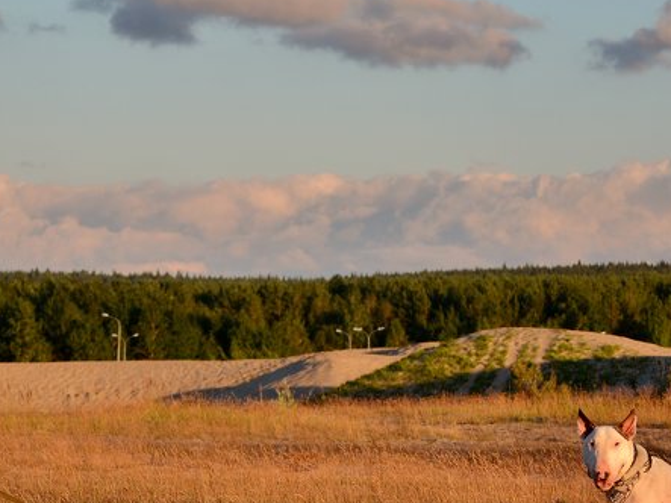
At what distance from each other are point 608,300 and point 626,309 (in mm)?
1537

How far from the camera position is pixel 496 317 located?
7930 centimetres

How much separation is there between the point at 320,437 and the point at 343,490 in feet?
33.0

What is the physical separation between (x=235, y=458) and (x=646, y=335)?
5802 cm

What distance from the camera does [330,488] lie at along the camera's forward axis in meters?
15.1

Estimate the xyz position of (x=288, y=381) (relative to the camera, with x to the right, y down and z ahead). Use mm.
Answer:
(-1443, 3968, 45358)

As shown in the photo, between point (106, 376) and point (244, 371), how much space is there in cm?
578

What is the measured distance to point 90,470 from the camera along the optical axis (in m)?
18.4

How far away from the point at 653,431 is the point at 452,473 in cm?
908

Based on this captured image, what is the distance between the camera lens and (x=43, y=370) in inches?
2275

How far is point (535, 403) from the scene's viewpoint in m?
31.8

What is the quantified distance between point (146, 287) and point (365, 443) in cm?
5574

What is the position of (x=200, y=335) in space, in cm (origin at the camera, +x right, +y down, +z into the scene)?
(-683, 426, 7483)

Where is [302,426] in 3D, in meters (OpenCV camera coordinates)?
(-0.61, 3.19, 26.99)

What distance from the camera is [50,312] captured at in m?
72.6

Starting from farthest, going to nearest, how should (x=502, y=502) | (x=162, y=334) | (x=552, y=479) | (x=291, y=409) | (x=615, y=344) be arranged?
(x=162, y=334) > (x=615, y=344) > (x=291, y=409) > (x=552, y=479) > (x=502, y=502)

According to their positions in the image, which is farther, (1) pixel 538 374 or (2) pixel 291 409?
(1) pixel 538 374

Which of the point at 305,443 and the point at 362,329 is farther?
the point at 362,329

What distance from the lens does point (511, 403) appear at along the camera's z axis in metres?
31.7

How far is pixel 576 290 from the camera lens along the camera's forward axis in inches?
3172

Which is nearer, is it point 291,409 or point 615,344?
point 291,409

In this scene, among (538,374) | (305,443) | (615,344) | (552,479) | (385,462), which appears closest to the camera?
(552,479)

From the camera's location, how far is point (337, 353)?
49868 mm
